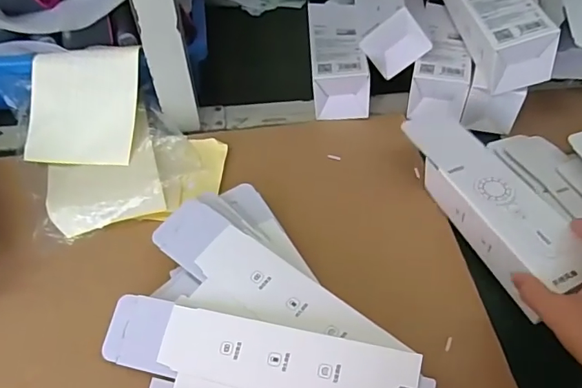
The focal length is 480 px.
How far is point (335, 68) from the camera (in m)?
0.577
